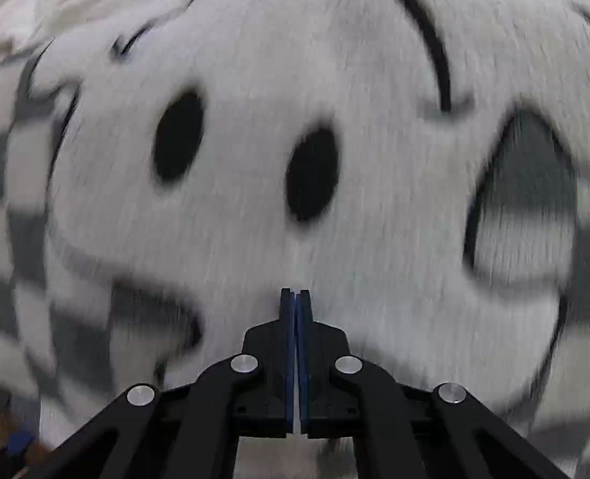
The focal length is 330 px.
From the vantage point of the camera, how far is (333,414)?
7.0cm

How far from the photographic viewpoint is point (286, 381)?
8.0 cm

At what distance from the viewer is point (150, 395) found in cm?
6.9

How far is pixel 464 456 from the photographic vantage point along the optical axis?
0.051 m

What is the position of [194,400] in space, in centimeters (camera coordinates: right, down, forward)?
(-2.3, 3.8, 6.7)

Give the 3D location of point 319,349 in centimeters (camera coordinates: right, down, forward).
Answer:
(0.7, 3.2, 9.2)

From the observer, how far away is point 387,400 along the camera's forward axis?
0.069 metres

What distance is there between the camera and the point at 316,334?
9.8 centimetres

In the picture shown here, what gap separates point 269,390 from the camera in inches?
3.03

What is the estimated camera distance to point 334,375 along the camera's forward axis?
80 millimetres

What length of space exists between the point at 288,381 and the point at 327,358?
0.045 ft

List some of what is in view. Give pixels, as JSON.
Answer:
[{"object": "sweater", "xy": [271, 148]}]
